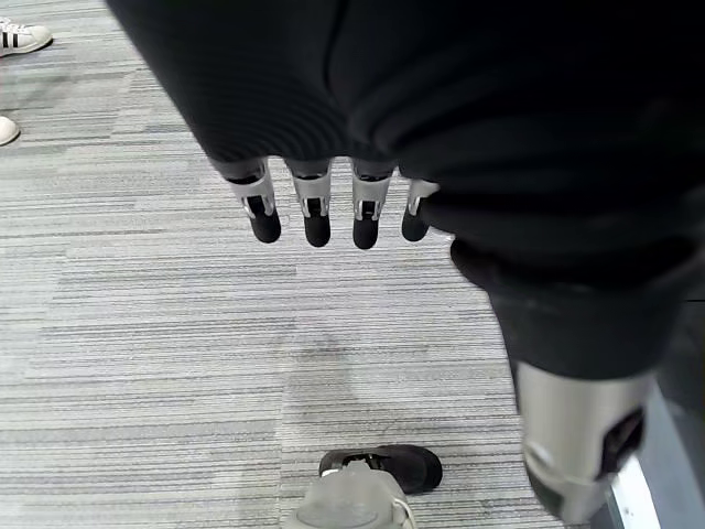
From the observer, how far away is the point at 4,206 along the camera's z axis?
758mm

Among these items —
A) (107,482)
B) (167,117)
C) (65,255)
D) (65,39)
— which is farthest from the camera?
(65,39)

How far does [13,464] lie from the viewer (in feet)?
1.765

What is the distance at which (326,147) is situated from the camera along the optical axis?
8.1 centimetres

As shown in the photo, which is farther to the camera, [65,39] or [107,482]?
[65,39]

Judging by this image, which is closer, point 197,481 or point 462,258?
point 462,258

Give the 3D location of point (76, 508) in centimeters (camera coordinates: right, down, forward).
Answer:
(-42.7, 33.6, 51.6)

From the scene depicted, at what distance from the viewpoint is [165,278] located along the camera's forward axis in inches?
26.87

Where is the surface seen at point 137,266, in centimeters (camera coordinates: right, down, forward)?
(-44.7, -4.1, 69.3)

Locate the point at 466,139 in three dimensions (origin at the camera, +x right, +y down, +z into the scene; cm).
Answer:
(1.7, -2.3, 5.3)

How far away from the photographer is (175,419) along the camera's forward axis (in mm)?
571

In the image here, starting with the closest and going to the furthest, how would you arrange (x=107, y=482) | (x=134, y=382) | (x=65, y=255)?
(x=107, y=482)
(x=134, y=382)
(x=65, y=255)

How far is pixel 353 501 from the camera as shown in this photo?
286 mm

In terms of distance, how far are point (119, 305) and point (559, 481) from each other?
757mm

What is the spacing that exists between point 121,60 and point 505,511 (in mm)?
1435

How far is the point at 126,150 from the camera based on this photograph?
83.3cm

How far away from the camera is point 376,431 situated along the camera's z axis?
0.566 m

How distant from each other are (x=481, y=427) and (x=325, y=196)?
1.749 ft

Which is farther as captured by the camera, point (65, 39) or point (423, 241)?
point (65, 39)

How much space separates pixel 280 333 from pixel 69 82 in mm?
984

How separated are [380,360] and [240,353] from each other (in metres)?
0.252

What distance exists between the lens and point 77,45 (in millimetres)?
1027

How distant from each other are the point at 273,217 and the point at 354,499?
0.243 metres
